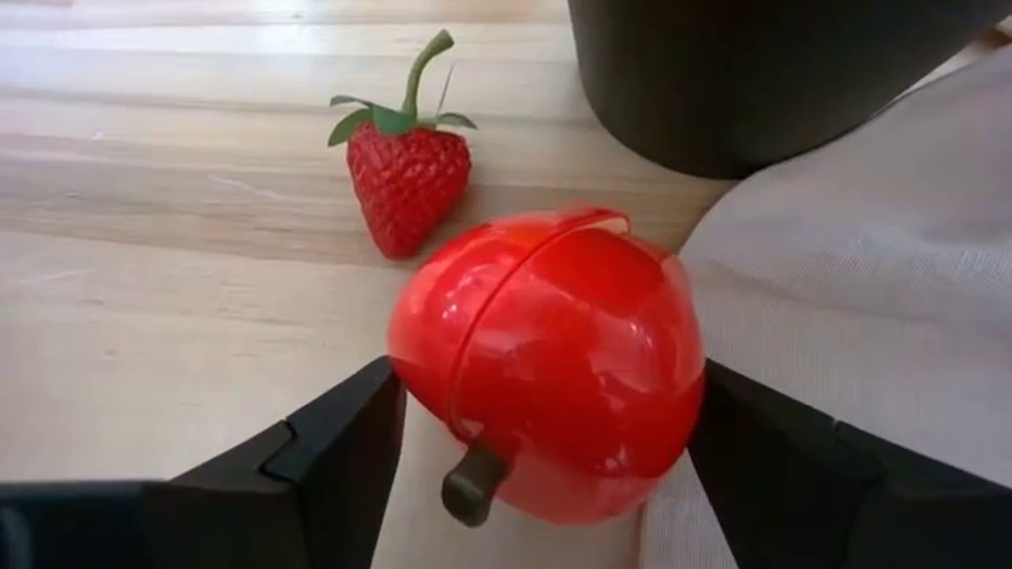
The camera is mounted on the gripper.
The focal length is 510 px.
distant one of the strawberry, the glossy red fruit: The strawberry
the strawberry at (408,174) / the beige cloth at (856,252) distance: 4 inches
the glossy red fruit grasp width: 2 inches
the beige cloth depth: 5 inches
